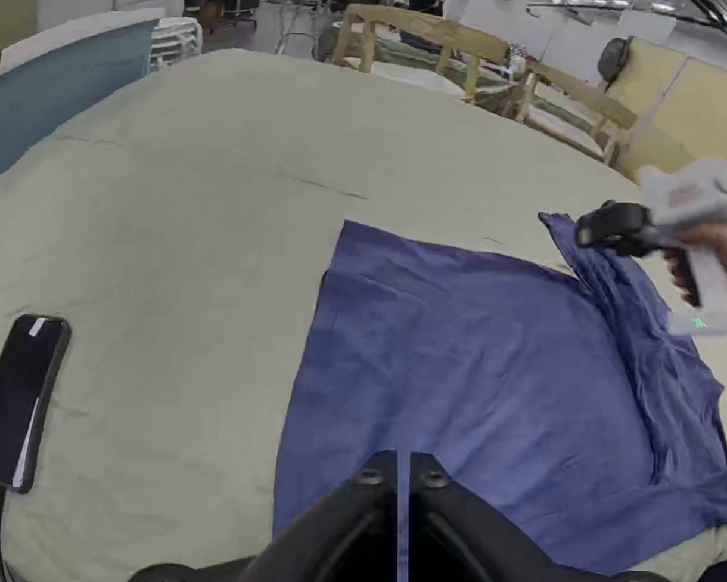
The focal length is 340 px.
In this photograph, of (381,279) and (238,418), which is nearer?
(238,418)

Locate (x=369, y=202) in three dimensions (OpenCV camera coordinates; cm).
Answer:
(0.6, -11.0, 41.4)

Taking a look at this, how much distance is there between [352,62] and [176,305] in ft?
4.110

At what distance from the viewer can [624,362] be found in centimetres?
32.0

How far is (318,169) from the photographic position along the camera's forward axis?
441 millimetres

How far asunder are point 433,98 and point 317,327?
834mm

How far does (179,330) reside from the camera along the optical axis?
25.2cm

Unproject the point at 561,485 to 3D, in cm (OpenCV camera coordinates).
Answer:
(16.0, 16.3, 21.7)

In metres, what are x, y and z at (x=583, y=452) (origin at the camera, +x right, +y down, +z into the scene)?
(0.195, 0.146, 0.239)

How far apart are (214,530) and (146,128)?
0.558 metres

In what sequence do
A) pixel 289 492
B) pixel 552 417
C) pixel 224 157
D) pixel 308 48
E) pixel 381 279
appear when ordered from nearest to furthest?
1. pixel 289 492
2. pixel 552 417
3. pixel 381 279
4. pixel 224 157
5. pixel 308 48

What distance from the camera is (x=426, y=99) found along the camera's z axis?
0.807 m

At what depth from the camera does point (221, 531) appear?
169 mm

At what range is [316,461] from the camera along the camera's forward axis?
21.1cm

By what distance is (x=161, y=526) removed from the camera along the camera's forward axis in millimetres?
160

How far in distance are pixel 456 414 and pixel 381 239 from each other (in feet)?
0.660

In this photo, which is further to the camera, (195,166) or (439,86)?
(439,86)

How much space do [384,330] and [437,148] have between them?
0.431 meters

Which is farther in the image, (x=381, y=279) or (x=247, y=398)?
(x=381, y=279)

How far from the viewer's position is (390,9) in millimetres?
820

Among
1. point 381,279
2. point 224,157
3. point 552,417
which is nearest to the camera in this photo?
point 552,417

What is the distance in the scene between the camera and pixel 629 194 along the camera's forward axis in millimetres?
815

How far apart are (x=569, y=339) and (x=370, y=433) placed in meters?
0.247
